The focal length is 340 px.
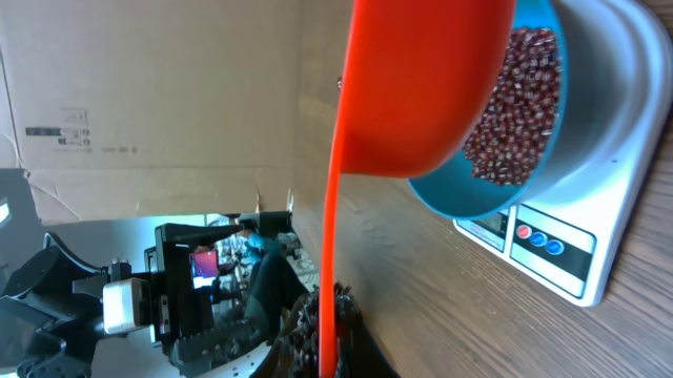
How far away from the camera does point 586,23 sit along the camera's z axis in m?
0.200

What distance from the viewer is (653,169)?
0.717 ft

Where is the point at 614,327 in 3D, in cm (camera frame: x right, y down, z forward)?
(20.4, 10.1, 24.5)

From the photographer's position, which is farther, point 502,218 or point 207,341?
point 207,341

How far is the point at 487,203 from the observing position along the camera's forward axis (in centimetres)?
25.6

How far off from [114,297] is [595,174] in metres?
0.381

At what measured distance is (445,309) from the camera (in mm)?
420

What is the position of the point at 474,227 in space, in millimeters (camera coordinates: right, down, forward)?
(144, 40, 346)

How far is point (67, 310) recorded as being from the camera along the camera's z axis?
34.1 centimetres

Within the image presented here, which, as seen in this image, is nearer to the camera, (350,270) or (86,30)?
(350,270)

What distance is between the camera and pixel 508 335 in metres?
0.333

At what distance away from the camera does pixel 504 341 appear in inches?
13.28

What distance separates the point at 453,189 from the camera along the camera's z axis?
0.944 ft

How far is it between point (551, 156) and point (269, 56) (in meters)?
0.876

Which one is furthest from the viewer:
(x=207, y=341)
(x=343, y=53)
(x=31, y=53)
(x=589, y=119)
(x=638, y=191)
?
(x=31, y=53)

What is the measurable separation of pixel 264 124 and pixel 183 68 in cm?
25.3

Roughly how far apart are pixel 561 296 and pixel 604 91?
173 millimetres

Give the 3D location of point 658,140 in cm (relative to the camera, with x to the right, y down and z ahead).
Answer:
(20.7, -3.0, 21.5)

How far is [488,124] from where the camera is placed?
0.278 metres

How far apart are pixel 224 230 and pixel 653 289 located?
363mm

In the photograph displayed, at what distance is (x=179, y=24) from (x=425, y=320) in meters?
0.855

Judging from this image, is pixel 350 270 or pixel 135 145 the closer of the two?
pixel 350 270

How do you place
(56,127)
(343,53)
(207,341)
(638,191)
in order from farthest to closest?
1. (56,127)
2. (343,53)
3. (207,341)
4. (638,191)
